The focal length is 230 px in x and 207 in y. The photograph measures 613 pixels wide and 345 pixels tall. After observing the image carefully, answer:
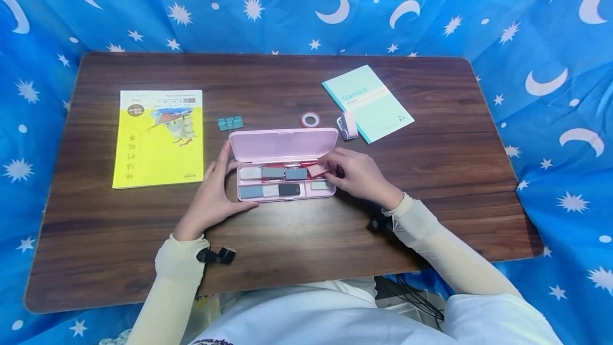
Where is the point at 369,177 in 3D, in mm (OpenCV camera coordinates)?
(116, 10, 404)

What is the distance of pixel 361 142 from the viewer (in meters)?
0.539

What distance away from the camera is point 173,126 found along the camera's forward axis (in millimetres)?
497

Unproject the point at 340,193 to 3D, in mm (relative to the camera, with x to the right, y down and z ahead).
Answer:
(79, 51, 489)

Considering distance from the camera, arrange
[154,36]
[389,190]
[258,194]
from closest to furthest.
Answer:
[389,190], [258,194], [154,36]

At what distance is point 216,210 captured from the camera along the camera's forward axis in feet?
1.324

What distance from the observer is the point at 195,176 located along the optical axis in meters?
0.469

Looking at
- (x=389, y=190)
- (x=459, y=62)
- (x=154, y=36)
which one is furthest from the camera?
(x=459, y=62)

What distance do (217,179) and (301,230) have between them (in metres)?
0.197

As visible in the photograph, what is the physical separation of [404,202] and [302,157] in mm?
224

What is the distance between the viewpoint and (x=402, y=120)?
22.13 inches

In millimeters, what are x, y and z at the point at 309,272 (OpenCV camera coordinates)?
(12, 212, 438)

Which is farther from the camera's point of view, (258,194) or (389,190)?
(258,194)

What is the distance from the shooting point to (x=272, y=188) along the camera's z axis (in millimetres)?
473

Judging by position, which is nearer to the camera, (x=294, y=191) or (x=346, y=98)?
(x=294, y=191)

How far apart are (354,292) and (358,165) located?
36.8cm

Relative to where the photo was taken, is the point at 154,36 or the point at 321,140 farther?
the point at 154,36

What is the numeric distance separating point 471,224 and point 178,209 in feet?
2.030

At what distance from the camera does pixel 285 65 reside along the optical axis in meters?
0.596

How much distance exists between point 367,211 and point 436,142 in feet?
0.868

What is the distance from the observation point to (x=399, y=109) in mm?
574

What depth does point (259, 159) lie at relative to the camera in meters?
0.478

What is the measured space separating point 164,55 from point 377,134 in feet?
1.861
